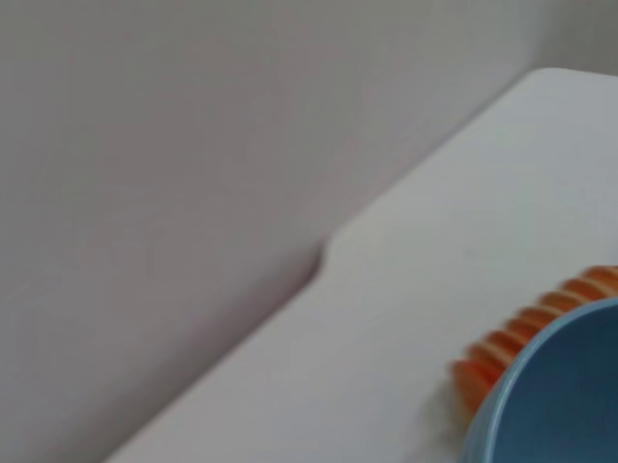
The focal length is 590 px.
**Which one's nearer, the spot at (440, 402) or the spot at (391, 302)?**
spot at (440, 402)

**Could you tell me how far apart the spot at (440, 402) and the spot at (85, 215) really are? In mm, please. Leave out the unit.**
218

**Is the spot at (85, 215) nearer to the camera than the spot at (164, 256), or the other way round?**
spot at (85, 215)

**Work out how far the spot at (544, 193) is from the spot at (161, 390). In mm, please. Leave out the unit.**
337

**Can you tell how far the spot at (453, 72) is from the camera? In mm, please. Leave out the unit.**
537

